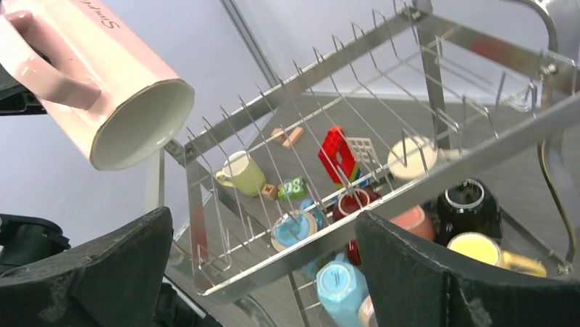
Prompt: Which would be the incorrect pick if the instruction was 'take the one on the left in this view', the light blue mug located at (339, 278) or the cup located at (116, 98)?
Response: the light blue mug

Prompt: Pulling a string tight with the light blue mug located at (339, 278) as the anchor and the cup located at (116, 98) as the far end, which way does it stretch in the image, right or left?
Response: left

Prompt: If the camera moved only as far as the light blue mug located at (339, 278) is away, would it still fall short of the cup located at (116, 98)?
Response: no

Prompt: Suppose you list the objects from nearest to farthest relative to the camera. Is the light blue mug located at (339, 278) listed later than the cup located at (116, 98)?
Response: yes

